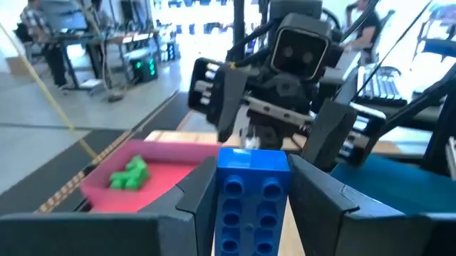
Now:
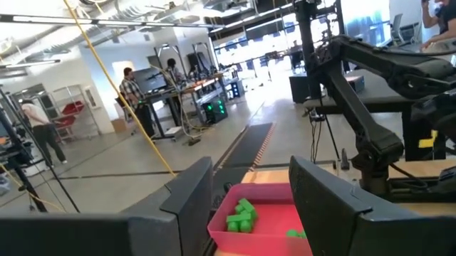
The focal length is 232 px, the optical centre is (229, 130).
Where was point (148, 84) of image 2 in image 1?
[62, 21]
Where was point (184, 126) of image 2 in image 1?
[106, 80]
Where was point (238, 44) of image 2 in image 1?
[182, 3]
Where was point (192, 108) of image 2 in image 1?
[117, 62]
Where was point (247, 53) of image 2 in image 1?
[189, 16]
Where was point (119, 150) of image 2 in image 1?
[14, 95]
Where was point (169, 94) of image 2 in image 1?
[89, 40]
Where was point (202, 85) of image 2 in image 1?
[133, 38]
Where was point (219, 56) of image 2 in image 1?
[159, 12]
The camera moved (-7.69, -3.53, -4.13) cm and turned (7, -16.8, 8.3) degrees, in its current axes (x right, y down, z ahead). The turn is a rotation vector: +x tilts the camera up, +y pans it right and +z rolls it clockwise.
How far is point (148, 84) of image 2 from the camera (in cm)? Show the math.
In image 1: (62, 21)
Lens distortion: small
Corrected for the turn = (62, 21) rotated by (-7, 16.8, -8.3) degrees = (144, 83)
Parallax in x = 144 - 148 = -4 px, too small to triangulate
Depth by eye: about 449.5 cm
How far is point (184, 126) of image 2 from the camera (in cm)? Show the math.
In image 1: (106, 80)
Lens distortion: small
Corrected for the turn = (106, 80) rotated by (-7, 16.8, -8.3) degrees = (181, 124)
Parallax in x = 181 - 184 = -3 px, too small to triangulate
Depth by eye: about 487.0 cm
